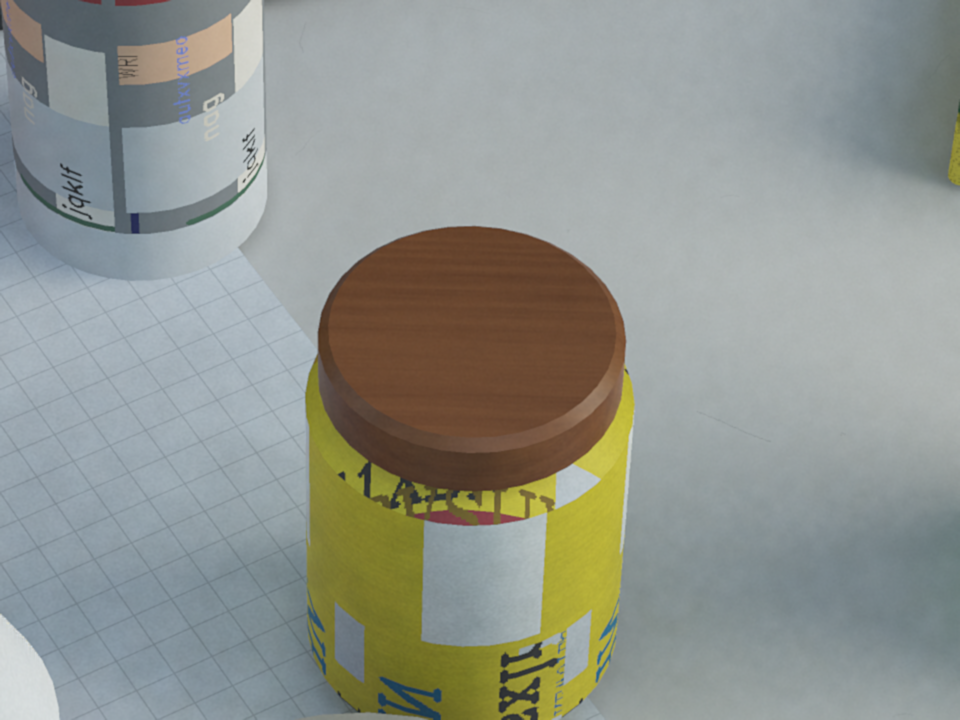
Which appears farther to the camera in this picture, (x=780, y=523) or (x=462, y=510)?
(x=780, y=523)

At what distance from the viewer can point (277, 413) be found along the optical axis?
885 mm

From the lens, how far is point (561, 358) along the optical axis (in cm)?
77.1

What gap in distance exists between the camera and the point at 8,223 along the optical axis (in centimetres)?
92.1

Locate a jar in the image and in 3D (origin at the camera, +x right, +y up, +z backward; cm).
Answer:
(467, 478), at (-0.2, -2.2, -76.2)

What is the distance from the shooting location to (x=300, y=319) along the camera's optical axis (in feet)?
2.977

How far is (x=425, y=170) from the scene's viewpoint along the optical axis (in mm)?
940

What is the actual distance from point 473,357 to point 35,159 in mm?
164

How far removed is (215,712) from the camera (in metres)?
0.830

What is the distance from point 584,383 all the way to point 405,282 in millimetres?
42

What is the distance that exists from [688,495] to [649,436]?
0.018 m

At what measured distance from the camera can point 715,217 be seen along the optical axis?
0.932m

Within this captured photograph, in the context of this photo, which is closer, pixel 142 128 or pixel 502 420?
pixel 502 420

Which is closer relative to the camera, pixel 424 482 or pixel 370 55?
pixel 424 482

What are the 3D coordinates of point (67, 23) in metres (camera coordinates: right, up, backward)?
(-0.086, 0.070, -0.856)

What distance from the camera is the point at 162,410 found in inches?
34.84

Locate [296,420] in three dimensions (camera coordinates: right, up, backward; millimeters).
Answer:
(-40, -13, -884)

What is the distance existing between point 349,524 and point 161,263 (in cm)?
14.2
